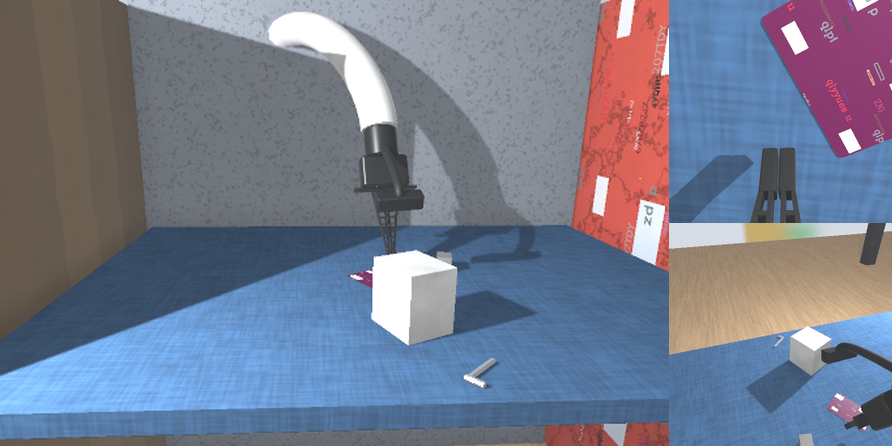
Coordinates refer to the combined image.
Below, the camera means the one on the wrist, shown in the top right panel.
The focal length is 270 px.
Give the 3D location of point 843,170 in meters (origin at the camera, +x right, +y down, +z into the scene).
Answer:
(0.036, 0.034, 0.154)

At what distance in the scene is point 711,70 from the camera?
0.441ft

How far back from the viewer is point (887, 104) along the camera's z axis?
5.24 inches

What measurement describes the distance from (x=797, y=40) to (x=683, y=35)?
0.054m

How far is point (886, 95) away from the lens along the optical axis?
0.131 meters

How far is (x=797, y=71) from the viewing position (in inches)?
5.10

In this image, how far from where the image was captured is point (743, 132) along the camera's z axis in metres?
0.148

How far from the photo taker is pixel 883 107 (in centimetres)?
13.4

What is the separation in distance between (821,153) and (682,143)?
79 mm

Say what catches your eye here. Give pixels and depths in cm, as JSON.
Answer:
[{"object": "card", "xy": [851, 59], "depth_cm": 12.5}]

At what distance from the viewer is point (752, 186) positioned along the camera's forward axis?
0.164 metres

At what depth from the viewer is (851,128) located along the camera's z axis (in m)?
0.141

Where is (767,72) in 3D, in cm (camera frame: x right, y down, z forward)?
(-0.6, -1.9, 13.2)
